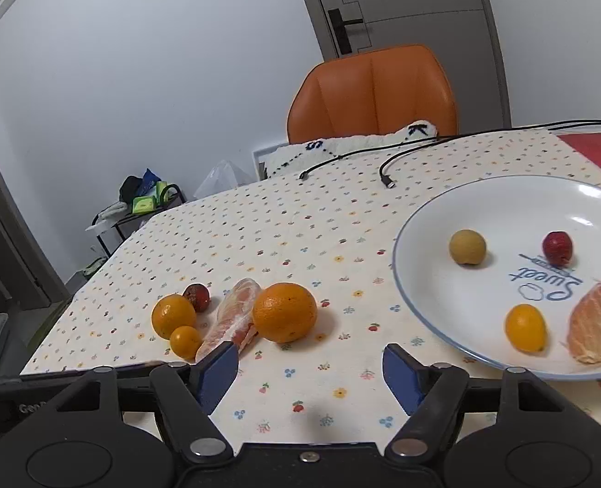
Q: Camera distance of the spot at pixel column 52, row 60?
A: Depth: 153.5 cm.
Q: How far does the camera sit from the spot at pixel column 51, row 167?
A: About 195.3 cm from the camera.
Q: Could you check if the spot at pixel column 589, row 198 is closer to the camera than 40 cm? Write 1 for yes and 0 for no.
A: 1
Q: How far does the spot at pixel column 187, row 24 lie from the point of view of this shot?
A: That's 144.1 cm.
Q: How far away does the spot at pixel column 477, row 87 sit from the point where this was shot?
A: The depth is 142.4 cm.
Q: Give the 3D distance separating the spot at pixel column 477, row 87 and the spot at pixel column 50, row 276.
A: Looks like 314.8 cm.
